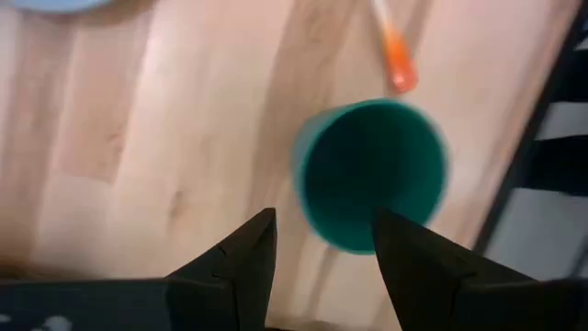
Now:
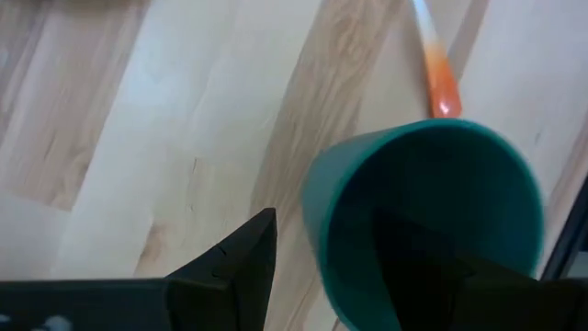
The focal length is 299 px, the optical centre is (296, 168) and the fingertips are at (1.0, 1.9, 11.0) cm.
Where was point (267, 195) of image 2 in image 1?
[264, 159]
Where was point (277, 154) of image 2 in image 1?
[268, 127]
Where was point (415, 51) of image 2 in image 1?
[375, 36]
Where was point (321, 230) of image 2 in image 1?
[301, 186]
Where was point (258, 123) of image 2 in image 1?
[249, 106]
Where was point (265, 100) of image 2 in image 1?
[254, 85]
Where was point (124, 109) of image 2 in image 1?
[145, 101]
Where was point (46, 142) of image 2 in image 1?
[87, 132]
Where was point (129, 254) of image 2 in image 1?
[159, 214]
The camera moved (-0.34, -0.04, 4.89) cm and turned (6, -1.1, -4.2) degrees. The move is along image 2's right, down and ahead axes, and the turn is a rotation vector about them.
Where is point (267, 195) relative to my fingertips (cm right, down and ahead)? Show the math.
Same point in image 1: (264, 159)
Lens distortion: small
Corrected for the turn = (264, 159) rotated by (-6, 1.1, 4.2) degrees = (269, 188)
Disparity in y = 188 - 195 = -7 px, too small to triangulate
Depth ~ 18.2 cm
Right of the camera = (x - centre x) * depth / focal length = (267 - 296) * 18.2 / 299 = -1.8 cm
Down from the camera = (y - centre y) * depth / focal length = (195 - 168) * 18.2 / 299 = 1.6 cm
From the fingertips = (right, down, depth) - fingertips = (-1.8, 1.6, 18.2) - (1.0, 1.9, 11.0) = (-2.8, -0.3, 7.2) cm
Would closing now pinch that exact spot? no
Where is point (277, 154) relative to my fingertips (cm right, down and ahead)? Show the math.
Same point in image 1: (268, 127)
Lens distortion: small
Corrected for the turn = (268, 127) rotated by (-6, 1.1, 4.2) degrees = (276, 157)
Disparity in y = 157 - 154 = 3 px, too small to triangulate
Depth ~ 18.1 cm
Right of the camera = (x - centre x) * depth / focal length = (277 - 296) * 18.1 / 299 = -1.2 cm
Down from the camera = (y - centre y) * depth / focal length = (154 - 168) * 18.1 / 299 = -0.8 cm
From the fingertips = (right, down, depth) - fingertips = (-1.2, -0.8, 18.1) - (1.0, 1.9, 11.0) = (-2.2, -2.7, 7.1) cm
Would closing now pinch that exact spot? no
